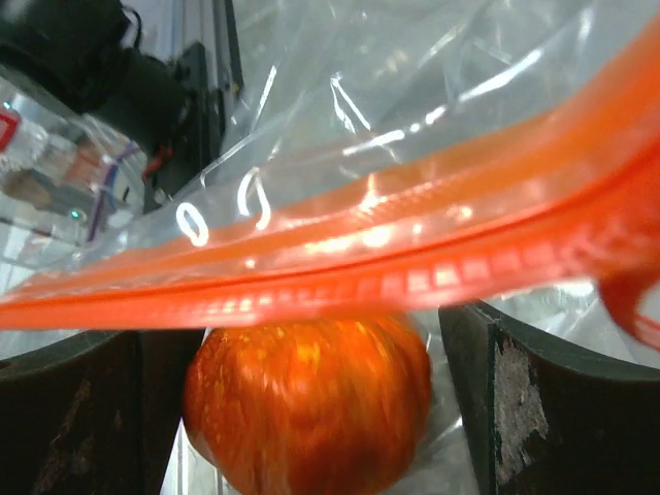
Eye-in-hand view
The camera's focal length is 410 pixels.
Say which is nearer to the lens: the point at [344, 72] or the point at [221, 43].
the point at [344, 72]

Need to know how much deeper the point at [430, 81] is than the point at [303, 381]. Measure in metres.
0.135m

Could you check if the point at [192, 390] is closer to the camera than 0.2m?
yes

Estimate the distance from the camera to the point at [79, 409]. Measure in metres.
0.080m

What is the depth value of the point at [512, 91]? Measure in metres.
0.217m

